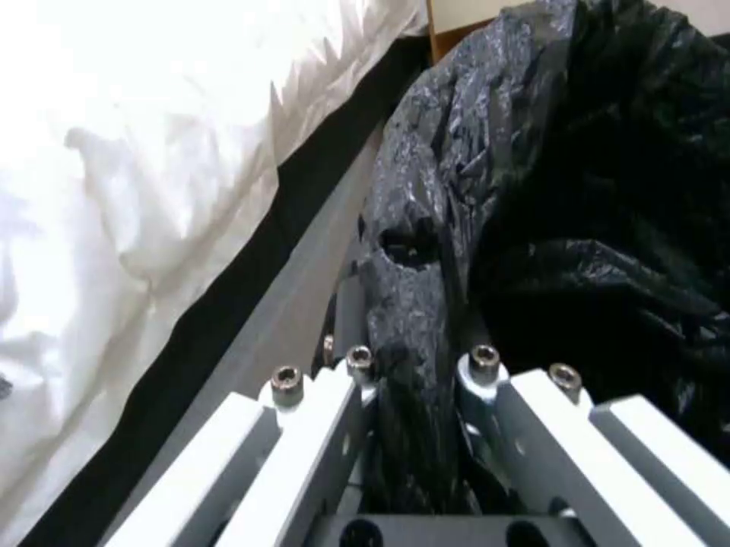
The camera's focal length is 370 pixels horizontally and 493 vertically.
So how far away from us is the point at x=713, y=301 in this picture?
17.5 centimetres
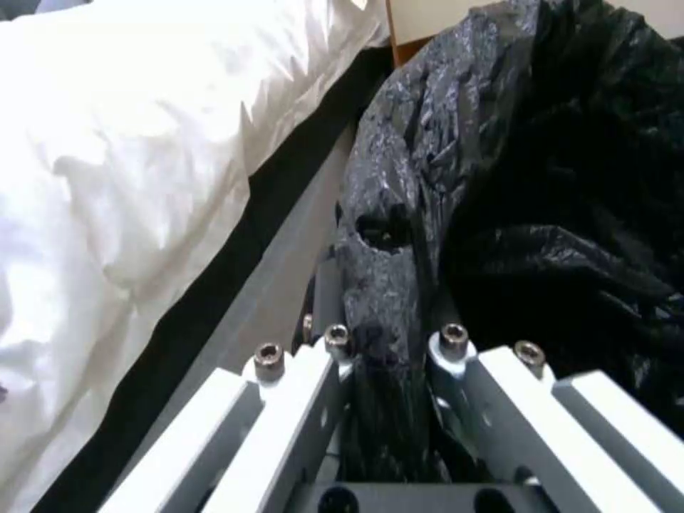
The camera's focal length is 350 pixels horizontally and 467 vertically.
So how far away from us is the point at x=234, y=291 in this picture?
57.5 centimetres
